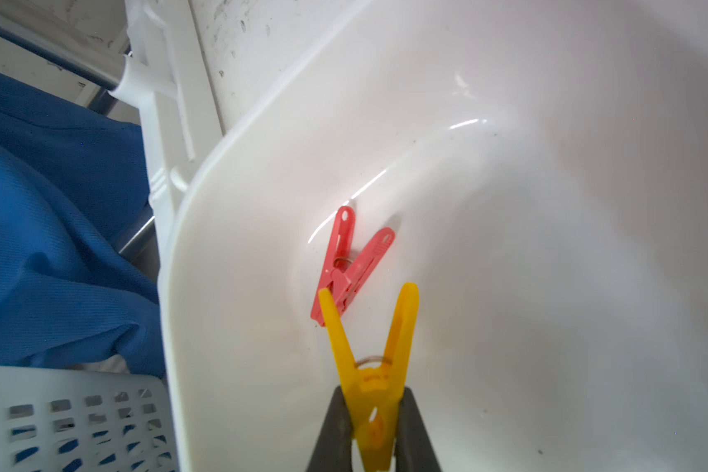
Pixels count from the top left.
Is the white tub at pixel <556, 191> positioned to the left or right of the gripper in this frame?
From what I can see, right.
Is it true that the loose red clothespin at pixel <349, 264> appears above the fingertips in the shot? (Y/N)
Y.
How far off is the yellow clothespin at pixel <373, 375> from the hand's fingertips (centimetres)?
My estimate: 1.3 cm.
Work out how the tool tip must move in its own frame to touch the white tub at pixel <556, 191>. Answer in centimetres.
Measured from the fingertips in the tool frame, the white tub at pixel <556, 191> lies 6.7 cm right, 5.8 cm up and 4.0 cm forward.
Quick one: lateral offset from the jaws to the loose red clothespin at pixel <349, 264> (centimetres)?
Estimate: 1.4 cm left.
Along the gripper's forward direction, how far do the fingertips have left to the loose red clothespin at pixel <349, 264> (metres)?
The loose red clothespin at pixel <349, 264> is 0.060 m ahead.
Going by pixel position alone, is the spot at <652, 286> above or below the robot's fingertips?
The spot at <652, 286> appears above the robot's fingertips in the image.
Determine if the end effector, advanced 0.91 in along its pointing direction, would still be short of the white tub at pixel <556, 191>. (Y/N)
Y
